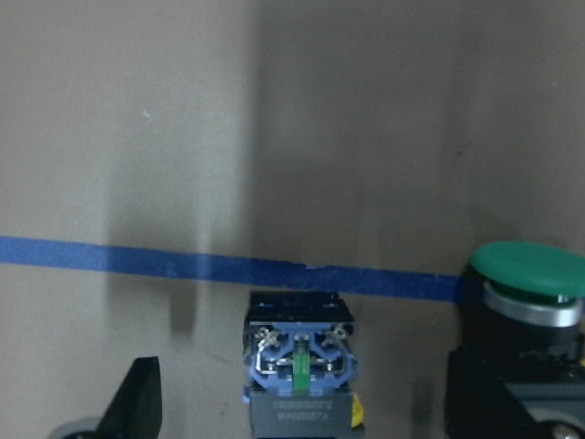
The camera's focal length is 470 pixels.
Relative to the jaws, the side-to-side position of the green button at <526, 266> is 6.9 centimetres right.
